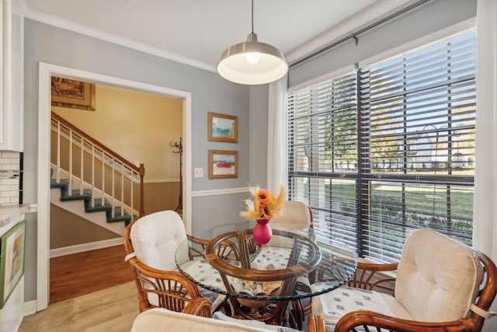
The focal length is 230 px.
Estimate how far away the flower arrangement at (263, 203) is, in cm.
144.9
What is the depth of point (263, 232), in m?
1.482
